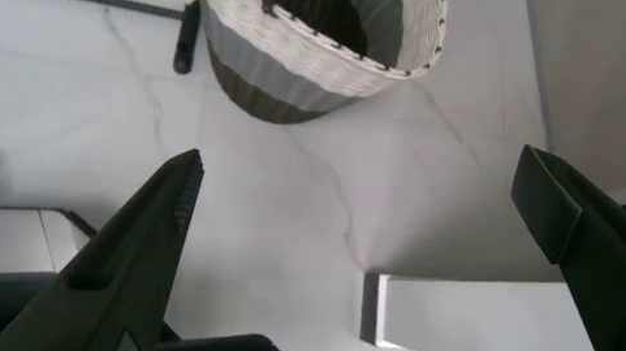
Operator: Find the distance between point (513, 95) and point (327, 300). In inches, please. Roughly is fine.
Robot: Roughly 32 inches
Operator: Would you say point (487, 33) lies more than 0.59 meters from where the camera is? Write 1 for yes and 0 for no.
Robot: 1
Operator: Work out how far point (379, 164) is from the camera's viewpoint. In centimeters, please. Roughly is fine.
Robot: Roughly 107 centimeters
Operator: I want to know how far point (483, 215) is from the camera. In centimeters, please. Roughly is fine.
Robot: Roughly 112 centimeters
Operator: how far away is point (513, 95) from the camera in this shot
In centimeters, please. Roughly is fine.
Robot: Roughly 124 centimeters
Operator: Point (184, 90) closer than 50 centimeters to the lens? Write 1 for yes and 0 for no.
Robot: 0
